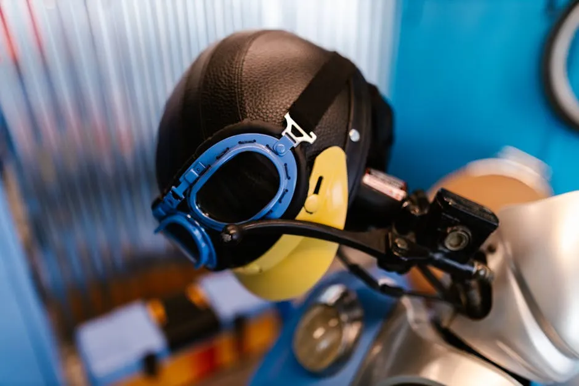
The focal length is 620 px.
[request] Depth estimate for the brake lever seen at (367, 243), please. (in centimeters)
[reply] around 60.2 centimeters
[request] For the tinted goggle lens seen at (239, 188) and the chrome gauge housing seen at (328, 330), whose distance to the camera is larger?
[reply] the chrome gauge housing
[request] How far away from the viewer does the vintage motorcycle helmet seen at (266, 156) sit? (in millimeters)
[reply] around 548 millimeters
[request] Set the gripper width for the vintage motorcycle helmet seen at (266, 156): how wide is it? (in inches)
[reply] around 9.1 inches
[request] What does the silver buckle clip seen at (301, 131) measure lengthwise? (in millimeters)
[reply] around 35 millimeters
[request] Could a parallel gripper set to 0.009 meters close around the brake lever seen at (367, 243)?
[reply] no
